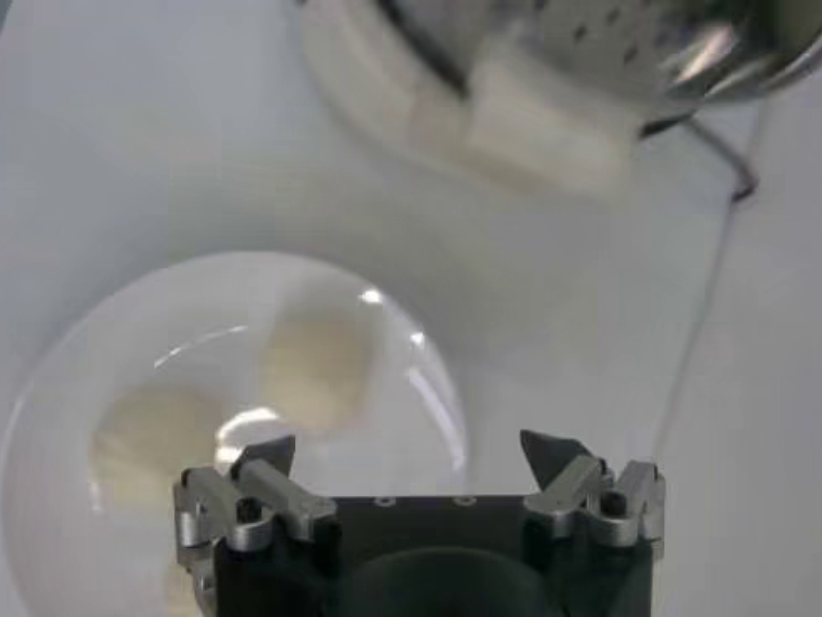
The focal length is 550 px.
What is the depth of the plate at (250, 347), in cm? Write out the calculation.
Actual span ~ 29.4 cm
Edges: (2, 518), (422, 330)
Span in the image = sqrt((422 - 2)**2 + (518 - 330)**2) = 460 px
Distance = focal length * actual span / span in the image = 550 * 29.4 / 460 = 35.2 cm
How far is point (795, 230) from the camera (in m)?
0.547
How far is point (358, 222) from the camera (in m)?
0.415
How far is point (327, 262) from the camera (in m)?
0.409
